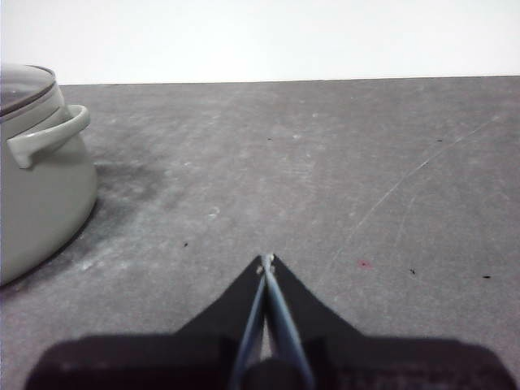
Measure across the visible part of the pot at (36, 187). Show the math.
Actual span: about 17.2 cm
Edge pixels: (48, 70), (48, 257)
Span in the image = 257 - 70 = 187 px
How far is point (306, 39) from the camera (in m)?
0.71
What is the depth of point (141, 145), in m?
0.54
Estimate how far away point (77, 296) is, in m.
0.29
